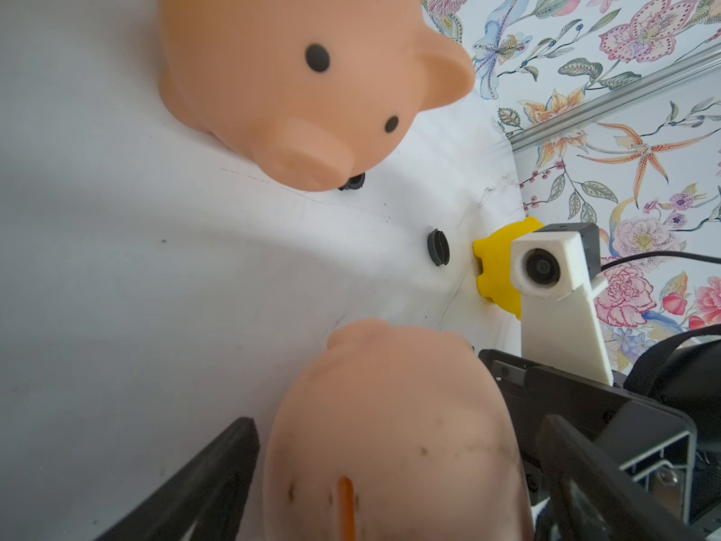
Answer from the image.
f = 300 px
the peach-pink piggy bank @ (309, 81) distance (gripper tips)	10.7 centimeters
